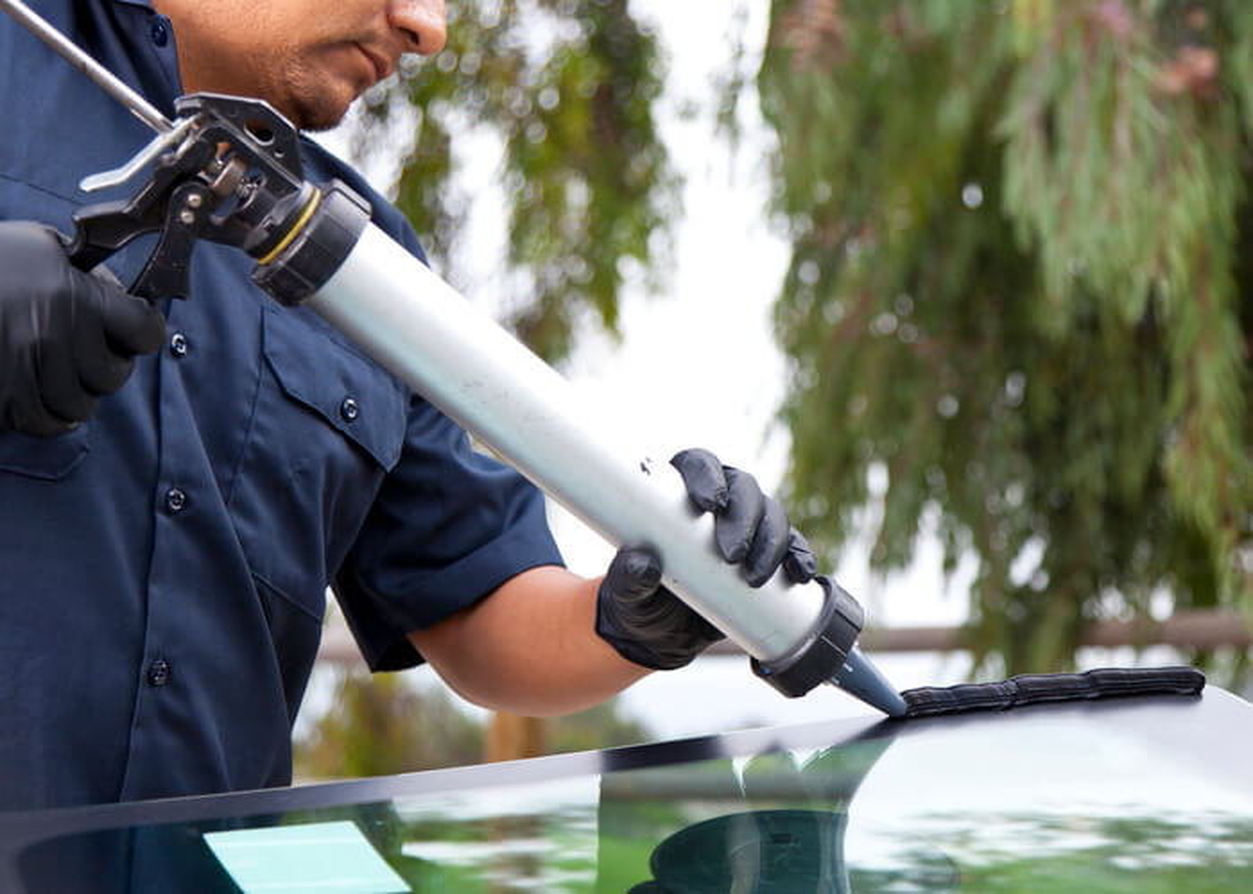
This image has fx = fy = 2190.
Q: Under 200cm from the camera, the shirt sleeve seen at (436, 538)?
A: yes
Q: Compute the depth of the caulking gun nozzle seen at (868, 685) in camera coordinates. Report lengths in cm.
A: roughly 134cm
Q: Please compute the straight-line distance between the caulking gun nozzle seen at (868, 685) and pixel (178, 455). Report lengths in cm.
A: roughly 45cm
